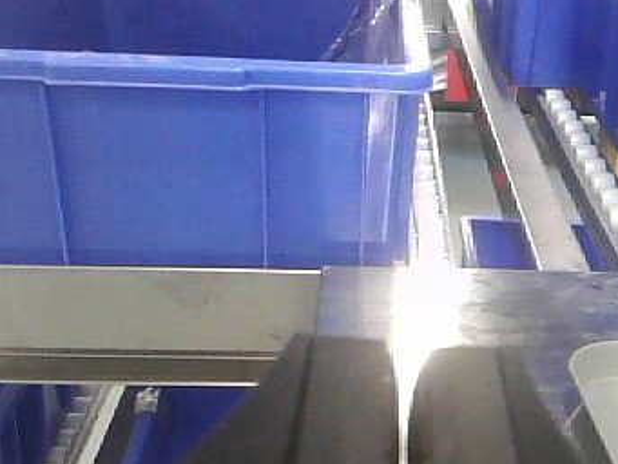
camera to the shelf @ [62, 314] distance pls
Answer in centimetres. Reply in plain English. The distance from the camera to the shelf @ [62, 314] is 63.4 cm.
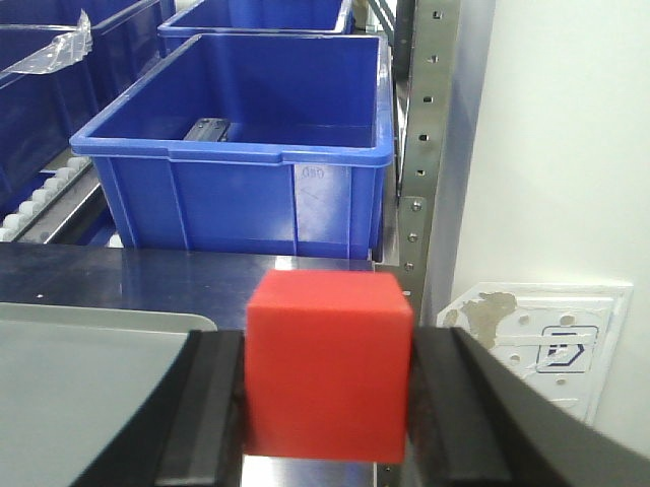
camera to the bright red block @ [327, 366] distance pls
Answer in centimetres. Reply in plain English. The distance from the camera to the bright red block @ [327, 366] is 10.3 cm.
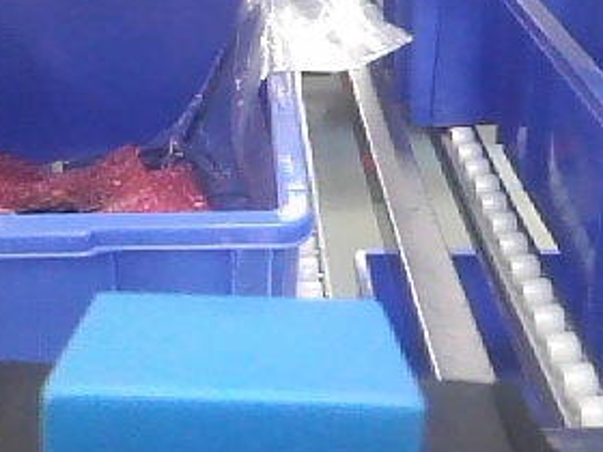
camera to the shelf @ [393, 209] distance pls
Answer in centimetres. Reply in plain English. The distance from the camera to the shelf @ [393, 209] is 85.9 cm.
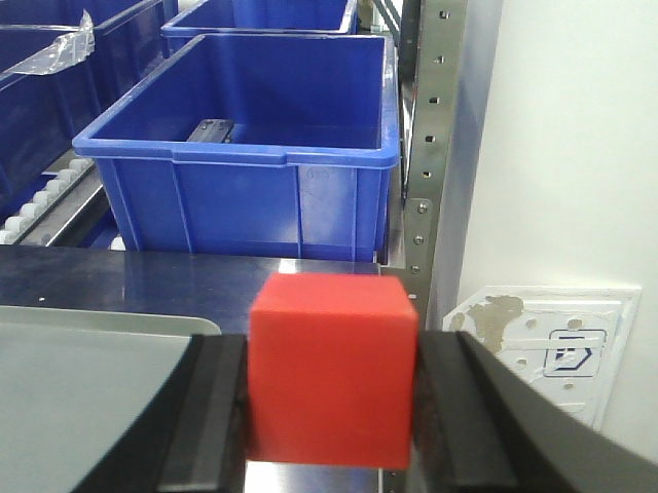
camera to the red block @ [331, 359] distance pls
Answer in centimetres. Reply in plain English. The distance from the camera to the red block @ [331, 359] is 10.3 cm.
